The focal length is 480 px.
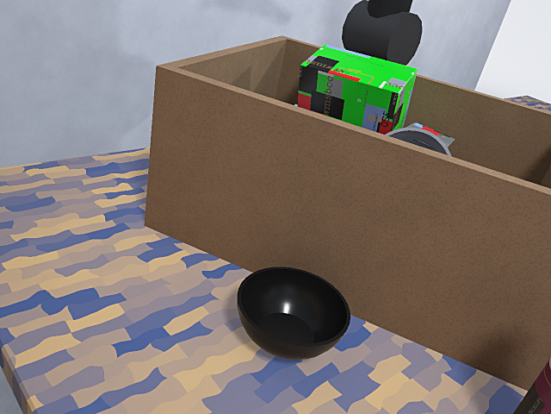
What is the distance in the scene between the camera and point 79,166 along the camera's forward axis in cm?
58.8

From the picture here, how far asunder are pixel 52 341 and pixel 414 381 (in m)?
0.285

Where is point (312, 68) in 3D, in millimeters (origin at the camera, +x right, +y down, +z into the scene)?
(42, -159, 553)

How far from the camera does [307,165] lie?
15.96 inches

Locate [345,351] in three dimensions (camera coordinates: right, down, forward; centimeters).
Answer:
(6.0, 12.2, 40.6)

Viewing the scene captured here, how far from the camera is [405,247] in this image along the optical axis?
0.400 m

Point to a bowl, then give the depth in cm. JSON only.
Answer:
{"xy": [292, 312], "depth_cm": 42.7}

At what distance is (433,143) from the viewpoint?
49.9 cm

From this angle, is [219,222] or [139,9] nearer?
[219,222]

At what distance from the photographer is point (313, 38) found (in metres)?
1.042

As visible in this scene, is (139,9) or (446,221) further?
(139,9)

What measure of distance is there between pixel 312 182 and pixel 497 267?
16.2cm

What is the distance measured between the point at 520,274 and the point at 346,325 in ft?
0.460

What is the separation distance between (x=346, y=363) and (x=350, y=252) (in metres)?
0.093

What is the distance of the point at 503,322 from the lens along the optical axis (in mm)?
393

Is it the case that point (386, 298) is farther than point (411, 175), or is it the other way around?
point (386, 298)

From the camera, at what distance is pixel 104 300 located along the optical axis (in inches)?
15.83

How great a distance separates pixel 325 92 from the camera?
0.563 meters
